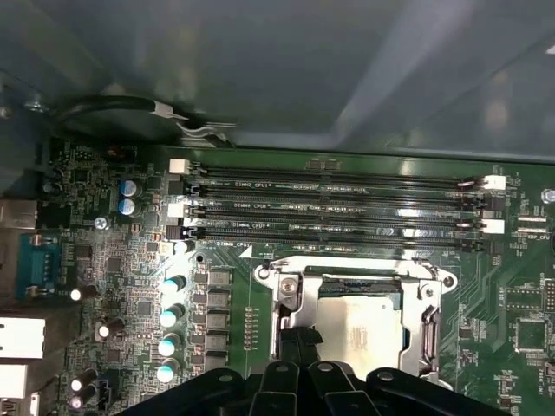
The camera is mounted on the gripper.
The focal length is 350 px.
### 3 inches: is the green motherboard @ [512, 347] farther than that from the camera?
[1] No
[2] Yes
[2] Yes

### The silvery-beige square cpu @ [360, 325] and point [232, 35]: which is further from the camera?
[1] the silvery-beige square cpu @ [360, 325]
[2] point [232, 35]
[1] the silvery-beige square cpu @ [360, 325]

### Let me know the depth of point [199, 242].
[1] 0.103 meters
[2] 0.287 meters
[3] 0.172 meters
[3] 0.172 meters

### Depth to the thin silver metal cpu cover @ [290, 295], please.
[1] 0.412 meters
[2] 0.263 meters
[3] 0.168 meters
[3] 0.168 meters

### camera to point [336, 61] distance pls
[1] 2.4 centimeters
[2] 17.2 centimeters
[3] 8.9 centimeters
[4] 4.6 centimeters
[3] 8.9 centimeters

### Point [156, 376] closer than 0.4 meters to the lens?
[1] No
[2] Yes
[2] Yes

